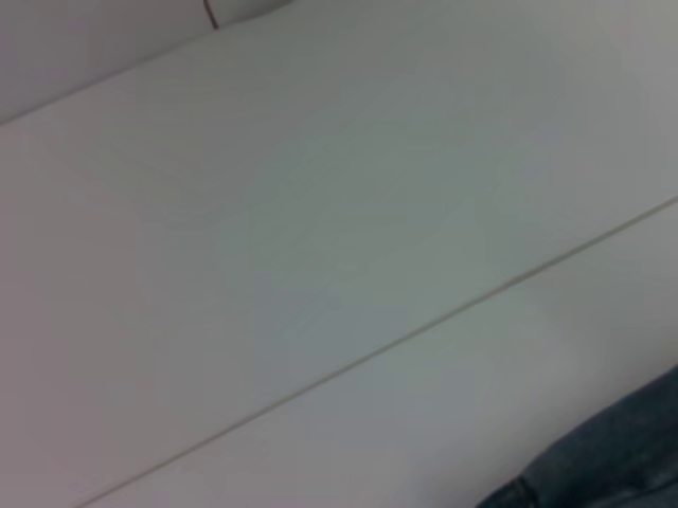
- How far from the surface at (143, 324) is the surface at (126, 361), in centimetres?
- Between the surface at (126, 361) and the surface at (143, 324), the distance is 3.0 cm.
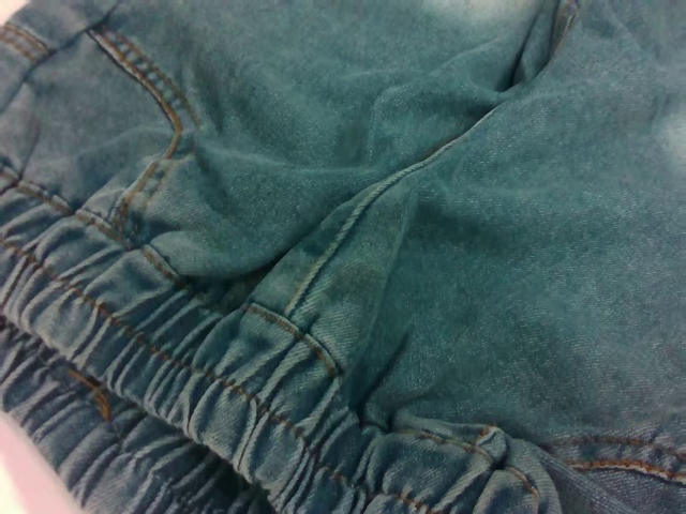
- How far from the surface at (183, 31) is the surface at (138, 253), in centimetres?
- Between the surface at (138, 253) and the surface at (183, 31), the distance is 11.4 cm.
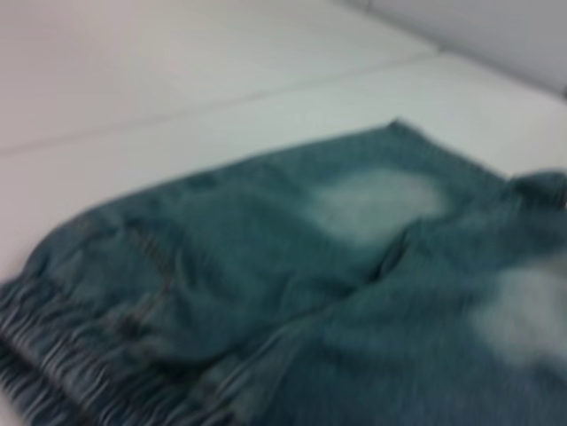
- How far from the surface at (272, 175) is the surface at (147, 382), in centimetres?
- Between the surface at (147, 382) and the surface at (272, 175), the distance is 24.7 cm.
